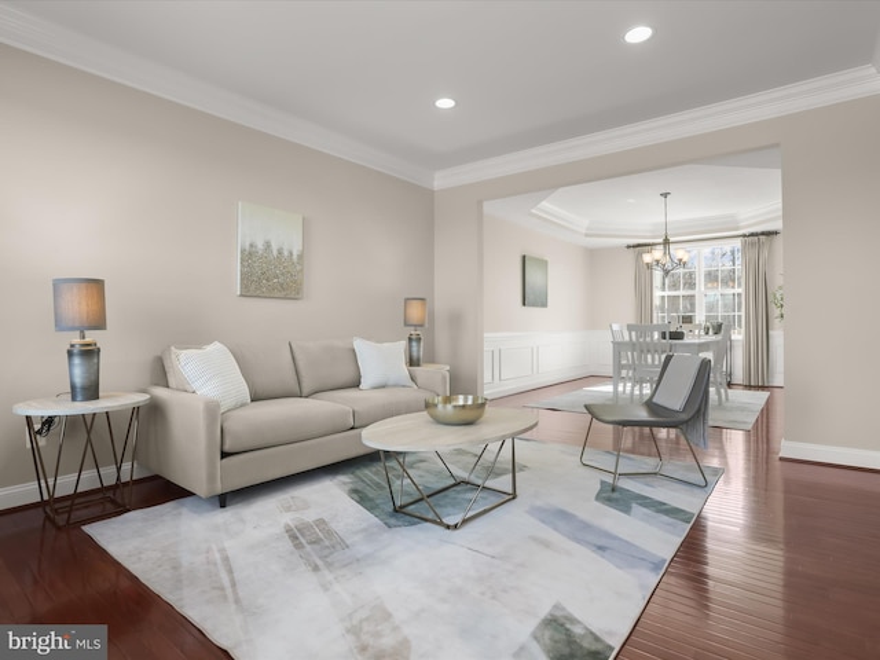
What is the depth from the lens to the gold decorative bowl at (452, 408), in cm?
269.1
